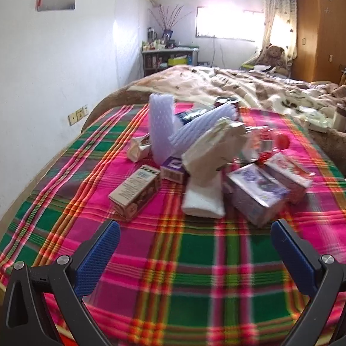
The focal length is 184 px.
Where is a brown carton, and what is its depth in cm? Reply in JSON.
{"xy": [136, 191], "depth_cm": 20.5}
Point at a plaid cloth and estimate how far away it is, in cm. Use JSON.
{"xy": [192, 280], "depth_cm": 14.9}
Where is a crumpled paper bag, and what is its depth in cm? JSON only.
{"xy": [213, 152], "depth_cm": 21.6}
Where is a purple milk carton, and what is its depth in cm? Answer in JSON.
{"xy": [255, 193], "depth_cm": 19.6}
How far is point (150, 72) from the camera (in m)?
2.231
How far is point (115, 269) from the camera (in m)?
0.151
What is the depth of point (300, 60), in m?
1.851
